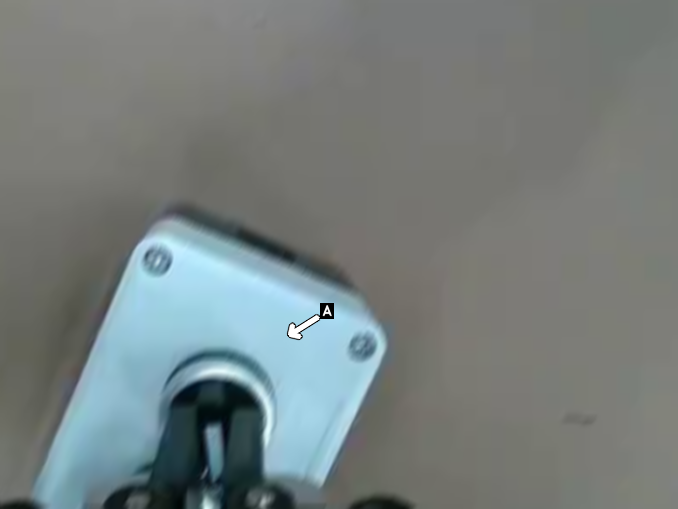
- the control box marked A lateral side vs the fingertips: right
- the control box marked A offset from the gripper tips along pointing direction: 0.02 m
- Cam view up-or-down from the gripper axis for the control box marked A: up
